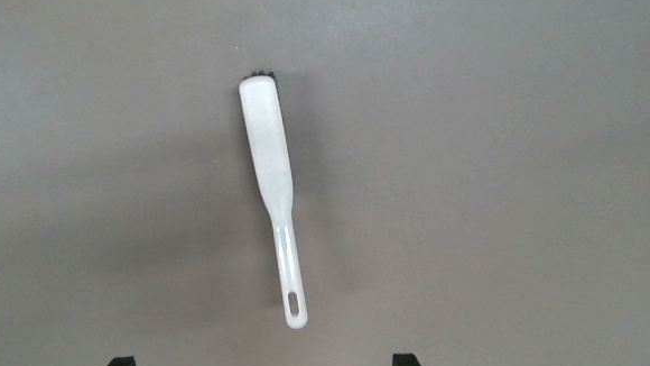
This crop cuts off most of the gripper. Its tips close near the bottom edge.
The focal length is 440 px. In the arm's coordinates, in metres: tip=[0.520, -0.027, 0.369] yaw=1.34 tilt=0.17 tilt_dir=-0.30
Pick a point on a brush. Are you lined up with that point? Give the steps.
Brush: at (269, 157)
Going straight down, the gripper lands at: (285, 172)
Error right in the image: about -0.017 m
Error up in the image: about 0.016 m
Image right, in the arm's axes = (cos(yaw), sin(yaw)) = (cos(1.34), sin(1.34)) = (0.229, 0.973)
Image up, in the arm's axes = (-sin(yaw), cos(yaw)) = (-0.973, 0.229)
Move = error right * image right + error up * image up = -0.017 * (0.229, 0.973) + 0.016 * (-0.973, 0.229) = (-0.019, -0.013) m
Goal = tip + move = (0.520, -0.027) + (-0.019, -0.013) = (0.501, -0.040) m
Distance to move = sqrt((-0.019)^2 + (-0.013)^2) = 0.023 m
Lined up (within 0.02 m)? 0.023 >= 0.02, so no
